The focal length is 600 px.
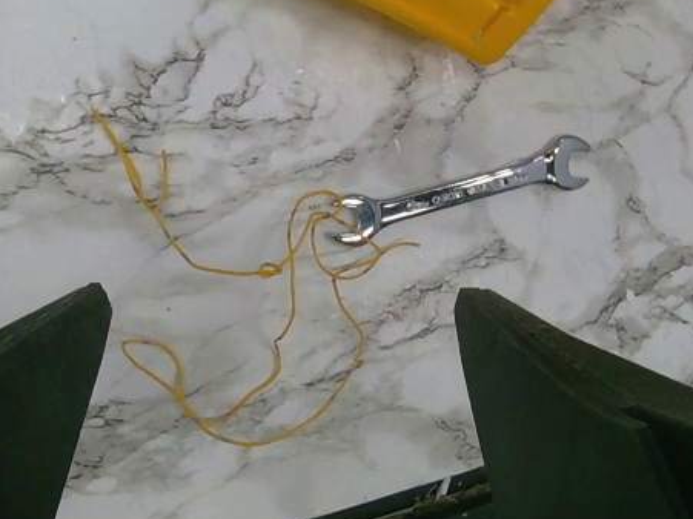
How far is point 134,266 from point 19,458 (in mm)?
162

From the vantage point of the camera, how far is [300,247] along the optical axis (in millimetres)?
280

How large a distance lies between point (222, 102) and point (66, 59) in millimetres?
66

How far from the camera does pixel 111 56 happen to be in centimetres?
24.2

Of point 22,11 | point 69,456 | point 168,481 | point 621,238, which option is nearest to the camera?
point 69,456

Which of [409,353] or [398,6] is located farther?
[409,353]

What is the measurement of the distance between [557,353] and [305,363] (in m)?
0.195

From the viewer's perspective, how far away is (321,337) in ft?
0.945

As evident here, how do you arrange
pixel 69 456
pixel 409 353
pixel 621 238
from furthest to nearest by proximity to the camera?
pixel 621 238
pixel 409 353
pixel 69 456

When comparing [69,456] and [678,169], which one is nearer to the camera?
[69,456]

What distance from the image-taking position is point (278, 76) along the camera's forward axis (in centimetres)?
26.8

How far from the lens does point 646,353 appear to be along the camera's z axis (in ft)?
1.174

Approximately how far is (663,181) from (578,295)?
8.5cm

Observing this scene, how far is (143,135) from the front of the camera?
0.822ft

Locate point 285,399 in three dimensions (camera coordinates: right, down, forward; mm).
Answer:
(-29, 66, 285)

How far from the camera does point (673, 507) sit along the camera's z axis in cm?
6.6

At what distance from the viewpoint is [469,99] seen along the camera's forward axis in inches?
11.89

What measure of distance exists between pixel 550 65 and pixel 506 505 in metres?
0.259

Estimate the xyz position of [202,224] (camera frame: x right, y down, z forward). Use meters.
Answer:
(-0.064, -0.015, 0.263)

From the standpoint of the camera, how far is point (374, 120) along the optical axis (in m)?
0.286

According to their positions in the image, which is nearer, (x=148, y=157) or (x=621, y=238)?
(x=148, y=157)

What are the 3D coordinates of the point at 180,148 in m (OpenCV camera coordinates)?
(-0.072, -0.049, 0.256)

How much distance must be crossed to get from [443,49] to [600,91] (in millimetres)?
97
